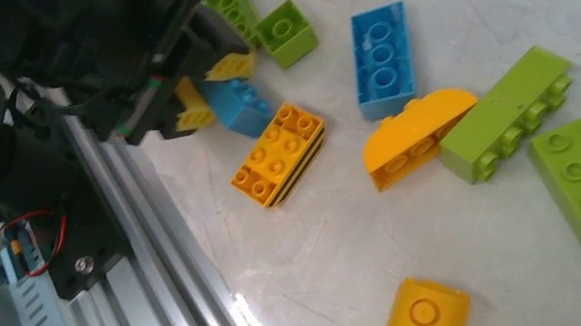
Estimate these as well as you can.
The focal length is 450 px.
Tapping the green brick at (x=287, y=35) on its right side as the camera sees it: will that move the green brick at (x=287, y=35) away from the green lego at (x=509, y=114)?
A. yes
B. no
-> A.
Packing a shelf left to right in the order shown in the photo, does the green lego at (x=509, y=114) go in before or after the green brick at (x=287, y=35)?
A. after
B. before
-> A.
